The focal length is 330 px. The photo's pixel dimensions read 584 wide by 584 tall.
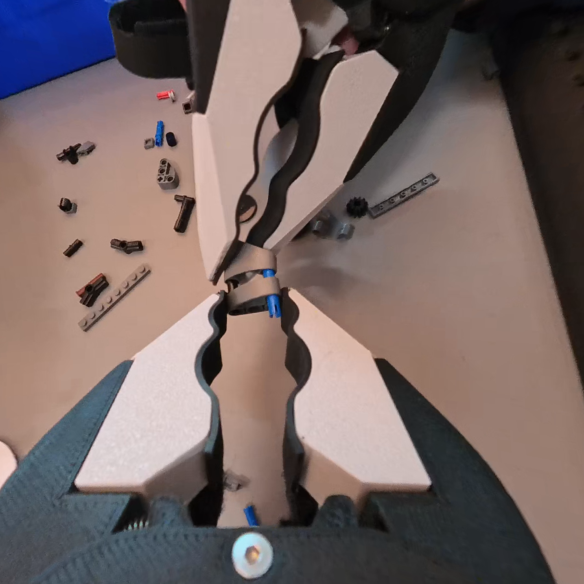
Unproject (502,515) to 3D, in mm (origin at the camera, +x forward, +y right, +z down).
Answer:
(58, 37, 40)

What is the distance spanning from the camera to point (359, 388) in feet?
0.276

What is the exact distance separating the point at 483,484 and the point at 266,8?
138 millimetres

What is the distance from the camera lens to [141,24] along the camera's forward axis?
181 millimetres

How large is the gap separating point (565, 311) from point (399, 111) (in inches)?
5.60

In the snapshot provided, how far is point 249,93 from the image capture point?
0.117 m

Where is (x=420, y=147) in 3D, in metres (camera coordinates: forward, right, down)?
(0.249, 0.084, -0.095)

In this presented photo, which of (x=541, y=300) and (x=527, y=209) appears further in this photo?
(x=527, y=209)

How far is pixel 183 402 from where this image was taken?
0.245 ft

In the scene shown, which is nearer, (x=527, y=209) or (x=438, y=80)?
(x=527, y=209)

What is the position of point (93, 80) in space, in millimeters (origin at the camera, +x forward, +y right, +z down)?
(322, -195, -201)

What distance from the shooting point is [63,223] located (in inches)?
10.21

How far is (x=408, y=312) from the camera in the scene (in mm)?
204

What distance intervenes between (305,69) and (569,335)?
0.610 ft

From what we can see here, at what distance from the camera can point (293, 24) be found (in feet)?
0.376

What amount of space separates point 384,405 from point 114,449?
6.2 centimetres

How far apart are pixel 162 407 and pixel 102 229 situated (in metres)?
0.230

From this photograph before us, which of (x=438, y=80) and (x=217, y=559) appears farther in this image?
(x=438, y=80)

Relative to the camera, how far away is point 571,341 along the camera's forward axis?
190mm

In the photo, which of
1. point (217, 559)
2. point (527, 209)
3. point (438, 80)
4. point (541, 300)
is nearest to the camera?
point (217, 559)

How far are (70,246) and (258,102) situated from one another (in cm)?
20.6

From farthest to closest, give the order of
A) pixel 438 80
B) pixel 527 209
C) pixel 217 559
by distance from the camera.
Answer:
pixel 438 80 → pixel 527 209 → pixel 217 559

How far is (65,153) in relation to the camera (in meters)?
0.278
